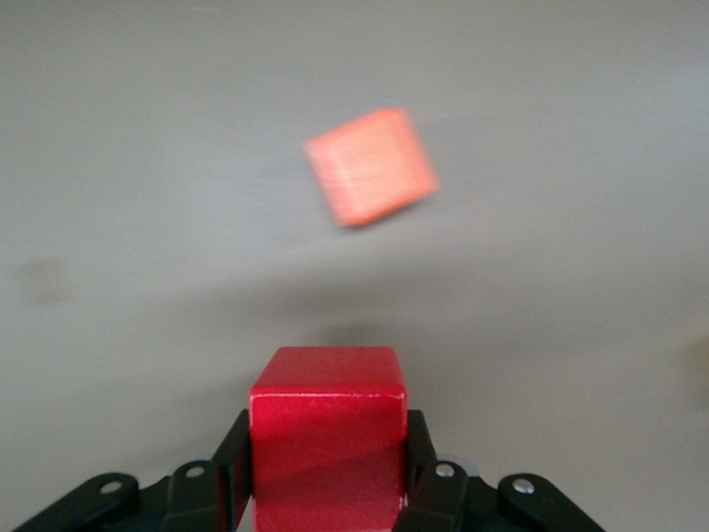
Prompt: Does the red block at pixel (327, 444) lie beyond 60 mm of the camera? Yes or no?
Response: Yes

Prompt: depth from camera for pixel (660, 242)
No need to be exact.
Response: 306 mm from the camera.

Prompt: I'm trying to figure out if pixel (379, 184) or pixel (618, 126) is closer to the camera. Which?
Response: Pixel (379, 184) is nearer the lens.

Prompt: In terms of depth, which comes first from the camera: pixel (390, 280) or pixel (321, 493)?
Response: Pixel (321, 493), by the look of it.

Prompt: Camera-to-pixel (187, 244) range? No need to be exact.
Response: 271 mm.

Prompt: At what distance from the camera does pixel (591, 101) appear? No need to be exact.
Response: It's about 293 mm away.

